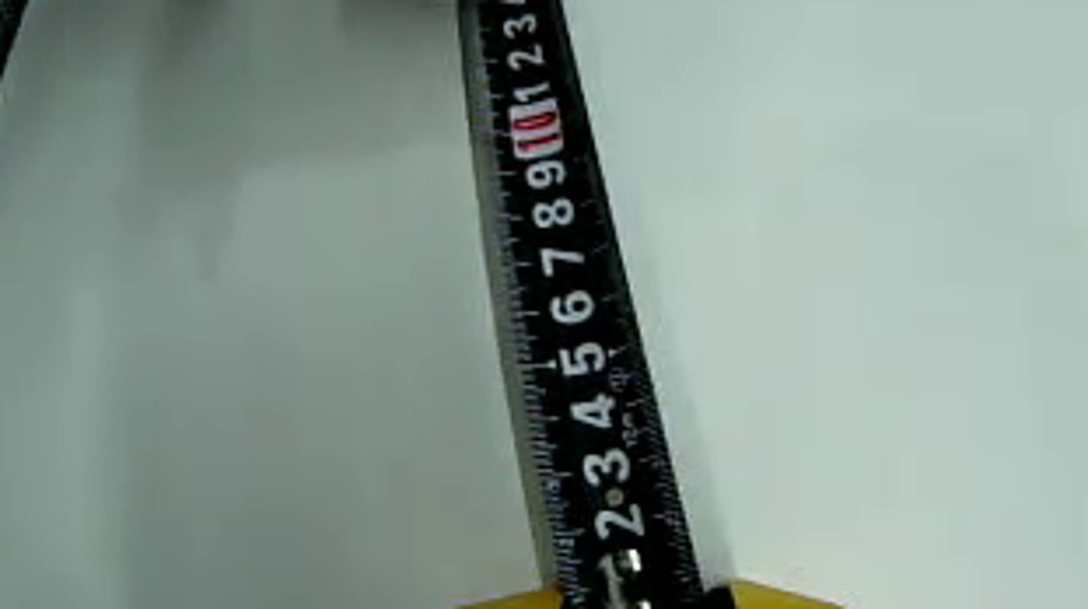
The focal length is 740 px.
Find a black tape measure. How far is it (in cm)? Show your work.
Position in the image: (585, 414)
Opposite edges: (501, 322), (626, 291)
Apparent span = sqrt((626 - 501)^2 + (322 - 291)^2) = 129 px
Actual span ≈ 2.2 cm
Depth = focal length * actual span / apparent span = 740 * 2.2 / 129 = 12.6 cm
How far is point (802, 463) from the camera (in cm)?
13.4
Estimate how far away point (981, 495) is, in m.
0.131
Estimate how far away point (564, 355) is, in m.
0.122
